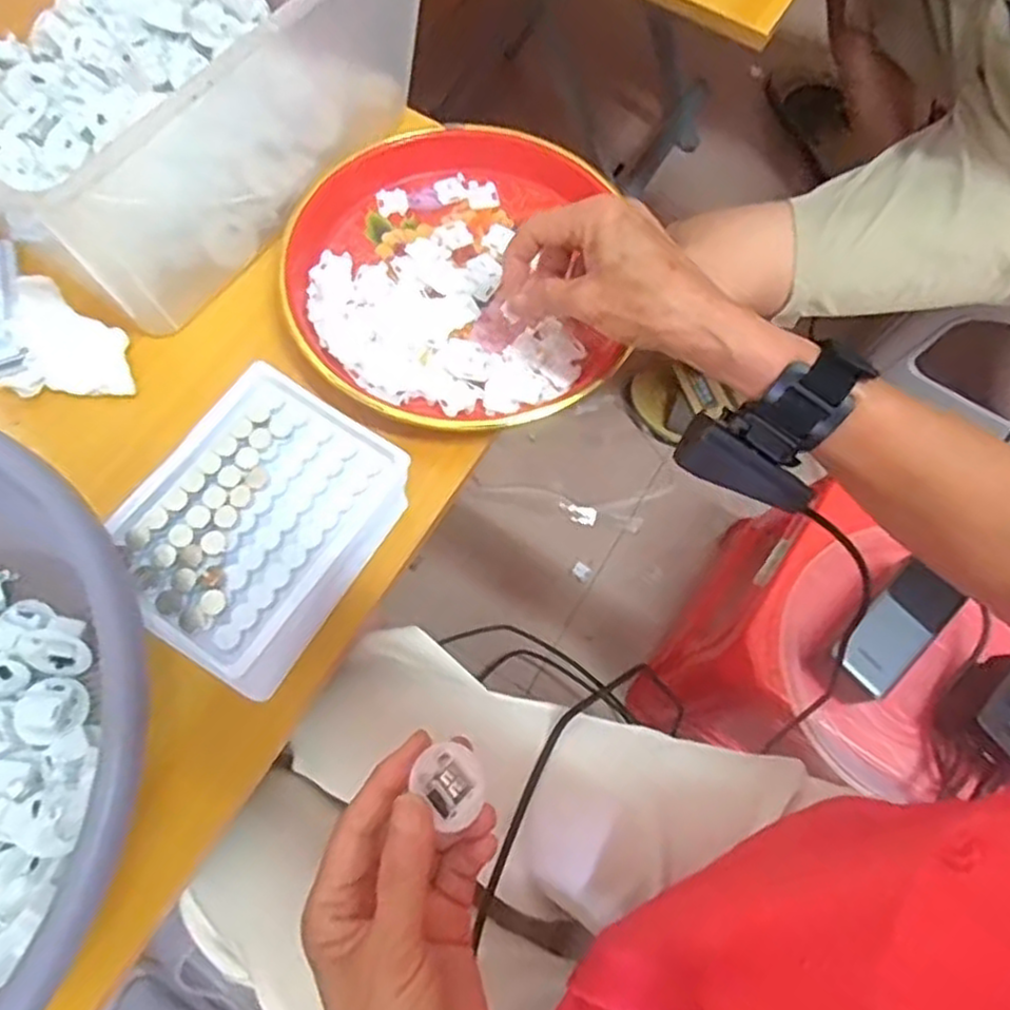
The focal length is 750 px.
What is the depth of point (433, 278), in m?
0.457
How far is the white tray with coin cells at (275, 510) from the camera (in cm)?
38.3
